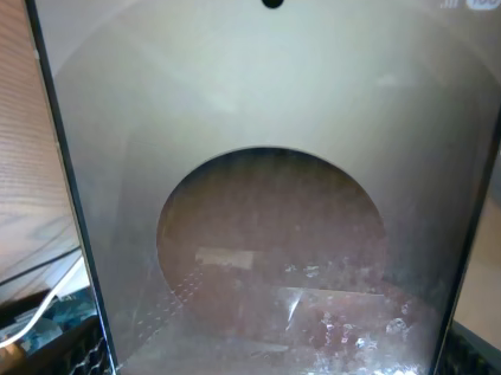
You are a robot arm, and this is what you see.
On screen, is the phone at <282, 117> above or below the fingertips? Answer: above
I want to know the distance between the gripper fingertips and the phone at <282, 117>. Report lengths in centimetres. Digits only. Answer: 5.6
